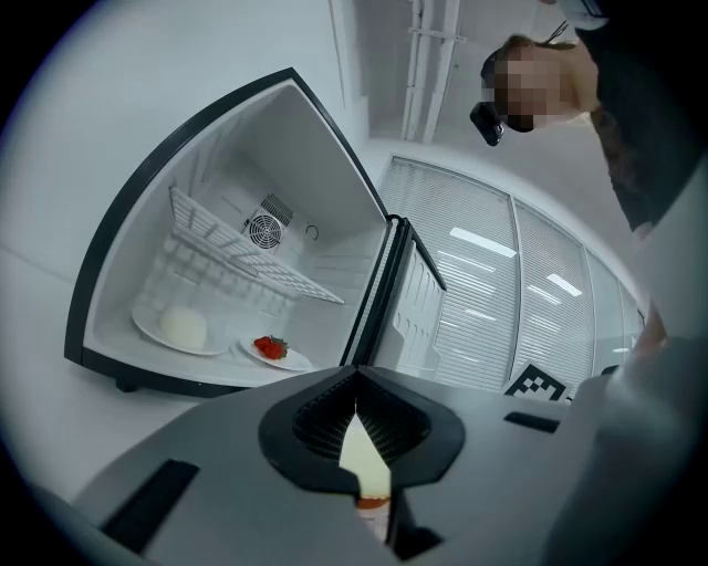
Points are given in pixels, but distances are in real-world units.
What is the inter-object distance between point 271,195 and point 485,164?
5.940 ft

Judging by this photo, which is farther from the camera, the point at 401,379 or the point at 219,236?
the point at 219,236

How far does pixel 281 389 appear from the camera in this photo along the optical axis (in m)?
0.073

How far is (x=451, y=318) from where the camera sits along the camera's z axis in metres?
0.962

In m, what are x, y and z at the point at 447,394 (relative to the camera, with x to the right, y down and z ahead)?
(0.046, 0.054, 0.067)

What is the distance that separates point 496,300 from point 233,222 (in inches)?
55.29

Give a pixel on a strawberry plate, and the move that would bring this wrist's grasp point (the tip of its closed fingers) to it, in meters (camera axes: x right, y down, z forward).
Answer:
(269,348), offset (-0.165, 0.068, 0.170)

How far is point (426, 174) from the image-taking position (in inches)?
47.07

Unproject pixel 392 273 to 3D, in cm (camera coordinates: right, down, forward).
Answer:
(8.8, -2.3, 37.3)

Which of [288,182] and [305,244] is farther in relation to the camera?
[305,244]

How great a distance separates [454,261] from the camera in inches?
40.82

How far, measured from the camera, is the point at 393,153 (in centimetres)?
123.7

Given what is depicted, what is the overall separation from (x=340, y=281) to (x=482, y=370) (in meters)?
1.129

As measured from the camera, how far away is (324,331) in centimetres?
37.5

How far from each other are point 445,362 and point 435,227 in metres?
0.920

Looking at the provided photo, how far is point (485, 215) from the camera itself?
41.66 inches

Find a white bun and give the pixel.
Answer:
(181,328)

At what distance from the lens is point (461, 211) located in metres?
1.093

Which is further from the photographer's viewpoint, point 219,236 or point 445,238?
point 445,238
